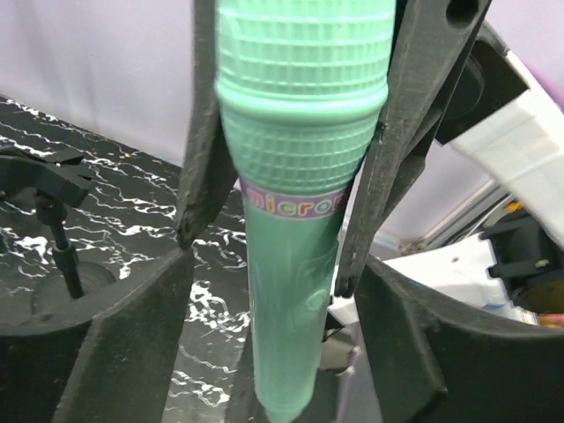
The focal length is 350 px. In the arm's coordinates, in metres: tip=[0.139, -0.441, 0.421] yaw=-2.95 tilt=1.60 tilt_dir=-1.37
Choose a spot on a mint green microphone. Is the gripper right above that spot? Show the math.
Mint green microphone: pixel (302, 88)
Where the gripper would land: (271, 256)
Error right in the image: about -0.020 m, after correcting for the viewing angle (in raw pixels, the point is right of the landing spot)
Error up in the image: about -0.015 m, after correcting for the viewing angle (in raw pixels, the point is above the landing spot)
Image right, in the arm's axes = (cos(yaw), sin(yaw)) = (cos(-2.95), sin(-2.95)) = (-0.982, -0.190)
Image up, in the arm's axes = (-sin(yaw), cos(yaw)) = (0.190, -0.982)
Move = error right * image right + error up * image up = -0.020 * (-0.982, -0.190) + (-0.015) * (0.190, -0.982) = (0.017, 0.019) m
Goal = tip + move = (0.139, -0.441) + (0.017, 0.019) = (0.156, -0.422) m
Length of the move = sqrt(0.017^2 + 0.019^2) = 0.025 m
Lined up (within 0.02 m)? 0.025 >= 0.02, so no
